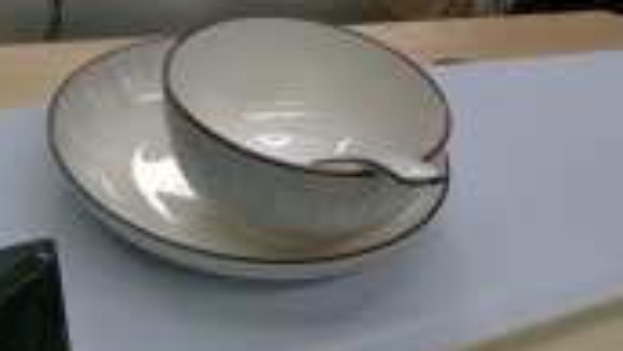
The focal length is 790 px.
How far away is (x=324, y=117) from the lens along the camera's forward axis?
36.1cm

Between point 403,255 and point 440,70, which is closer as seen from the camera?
point 403,255

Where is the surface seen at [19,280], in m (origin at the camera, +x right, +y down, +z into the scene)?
(-0.030, 0.011, 0.082)

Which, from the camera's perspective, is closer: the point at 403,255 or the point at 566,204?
the point at 403,255

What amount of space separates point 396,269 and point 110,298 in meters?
0.12

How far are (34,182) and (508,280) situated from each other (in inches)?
8.60

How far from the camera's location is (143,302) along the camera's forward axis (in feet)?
1.02

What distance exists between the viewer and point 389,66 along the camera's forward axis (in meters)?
0.36

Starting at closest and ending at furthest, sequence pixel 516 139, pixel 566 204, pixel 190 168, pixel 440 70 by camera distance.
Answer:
1. pixel 190 168
2. pixel 566 204
3. pixel 516 139
4. pixel 440 70

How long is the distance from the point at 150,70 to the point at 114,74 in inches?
0.73

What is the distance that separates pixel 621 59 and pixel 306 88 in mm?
331

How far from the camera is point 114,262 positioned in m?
0.33

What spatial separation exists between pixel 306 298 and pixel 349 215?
0.163 ft

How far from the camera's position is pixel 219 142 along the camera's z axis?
28.4 cm

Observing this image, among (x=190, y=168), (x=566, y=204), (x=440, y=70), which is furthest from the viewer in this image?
(x=440, y=70)

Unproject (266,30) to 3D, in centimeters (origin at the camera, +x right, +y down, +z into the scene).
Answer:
(-1.9, -6.3, 35.7)

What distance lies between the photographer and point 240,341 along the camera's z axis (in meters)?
0.30

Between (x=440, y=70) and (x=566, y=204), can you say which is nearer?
(x=566, y=204)

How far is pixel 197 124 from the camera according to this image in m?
0.29

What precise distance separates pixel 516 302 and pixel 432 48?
29.2 centimetres

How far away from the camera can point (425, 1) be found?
1987 mm

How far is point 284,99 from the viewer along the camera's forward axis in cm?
35.9

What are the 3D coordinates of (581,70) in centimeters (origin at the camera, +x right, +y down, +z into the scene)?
(19.4, -7.5, 56.0)
